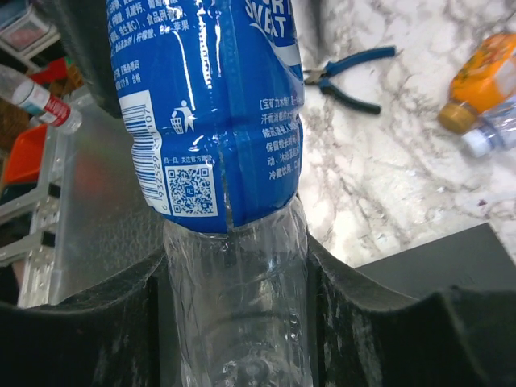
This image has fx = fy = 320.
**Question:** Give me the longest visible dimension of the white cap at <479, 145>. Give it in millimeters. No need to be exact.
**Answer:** 31 millimetres

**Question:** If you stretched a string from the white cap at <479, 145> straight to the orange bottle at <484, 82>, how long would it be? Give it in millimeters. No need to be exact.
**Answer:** 73 millimetres

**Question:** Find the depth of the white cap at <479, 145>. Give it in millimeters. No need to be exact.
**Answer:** 364 millimetres

